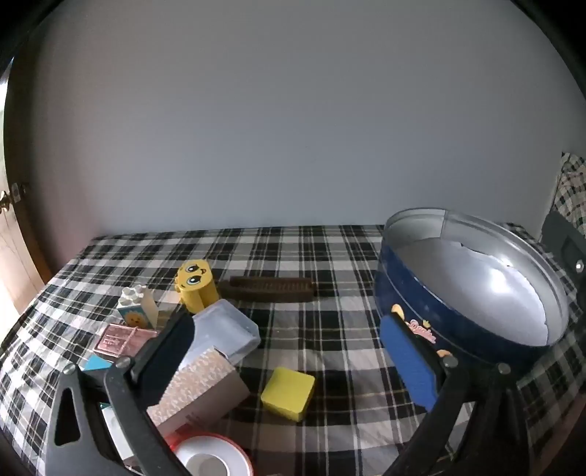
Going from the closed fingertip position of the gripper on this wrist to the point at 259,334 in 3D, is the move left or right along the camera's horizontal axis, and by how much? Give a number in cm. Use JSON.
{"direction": "left", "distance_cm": 2.3}

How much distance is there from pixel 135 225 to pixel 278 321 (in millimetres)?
388

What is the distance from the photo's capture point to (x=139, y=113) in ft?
0.94

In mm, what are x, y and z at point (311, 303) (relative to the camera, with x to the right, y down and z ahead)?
(26, 56, 230)

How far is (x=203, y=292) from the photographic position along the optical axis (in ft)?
0.69

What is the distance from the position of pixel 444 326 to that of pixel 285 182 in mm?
309

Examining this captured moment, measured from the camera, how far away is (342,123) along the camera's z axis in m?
0.30

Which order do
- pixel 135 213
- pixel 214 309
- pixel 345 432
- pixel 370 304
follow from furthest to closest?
1. pixel 135 213
2. pixel 370 304
3. pixel 214 309
4. pixel 345 432

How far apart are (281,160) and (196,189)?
0.514ft

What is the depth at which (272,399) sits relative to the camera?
0.393 feet

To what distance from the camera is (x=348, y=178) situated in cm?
34.9

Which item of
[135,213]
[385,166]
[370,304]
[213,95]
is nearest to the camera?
[370,304]

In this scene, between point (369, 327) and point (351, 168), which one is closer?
point (369, 327)

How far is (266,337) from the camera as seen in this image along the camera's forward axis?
19.4cm

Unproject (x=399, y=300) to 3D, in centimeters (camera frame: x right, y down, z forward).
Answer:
(9.5, 4.2, 16.8)

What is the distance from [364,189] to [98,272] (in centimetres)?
48.6

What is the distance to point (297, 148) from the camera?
1.076ft

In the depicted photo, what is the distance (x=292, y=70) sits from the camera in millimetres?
260

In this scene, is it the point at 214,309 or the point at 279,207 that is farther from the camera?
the point at 279,207

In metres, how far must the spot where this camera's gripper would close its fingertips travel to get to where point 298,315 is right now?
0.09

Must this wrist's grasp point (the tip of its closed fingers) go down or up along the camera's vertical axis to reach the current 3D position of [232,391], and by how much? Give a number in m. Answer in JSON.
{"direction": "down", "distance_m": 0.060}

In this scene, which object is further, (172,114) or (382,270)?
(172,114)

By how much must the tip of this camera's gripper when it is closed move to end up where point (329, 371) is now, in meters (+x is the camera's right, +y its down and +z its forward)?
(0.035, 0.062, 0.029)

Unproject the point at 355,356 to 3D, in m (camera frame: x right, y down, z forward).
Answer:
(0.059, 0.090, 0.170)

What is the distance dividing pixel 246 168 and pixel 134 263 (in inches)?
9.64

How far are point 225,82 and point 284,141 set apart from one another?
14.2 centimetres

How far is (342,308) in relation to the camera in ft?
0.72
